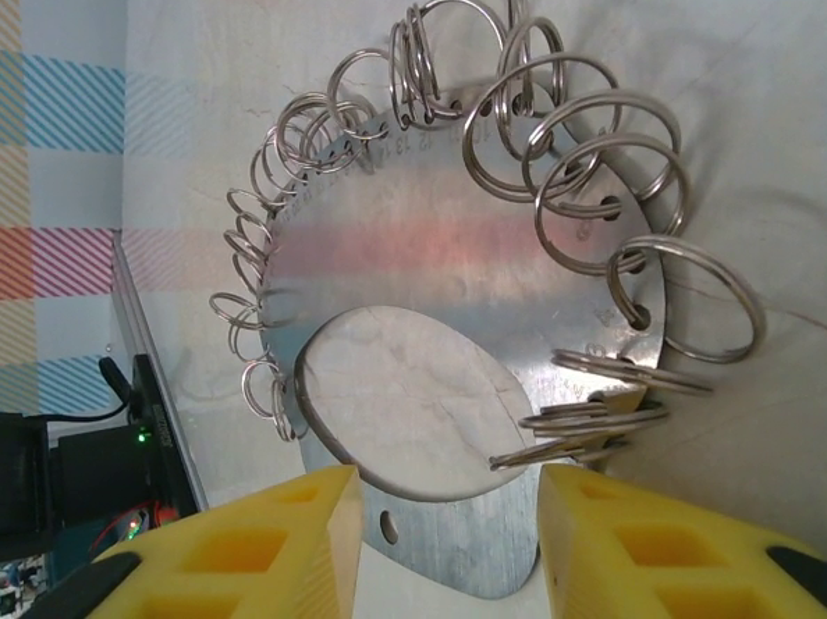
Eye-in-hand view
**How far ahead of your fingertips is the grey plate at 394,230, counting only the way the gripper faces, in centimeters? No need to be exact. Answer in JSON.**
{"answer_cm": 7}

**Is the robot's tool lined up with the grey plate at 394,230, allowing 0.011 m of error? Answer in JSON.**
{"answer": false}

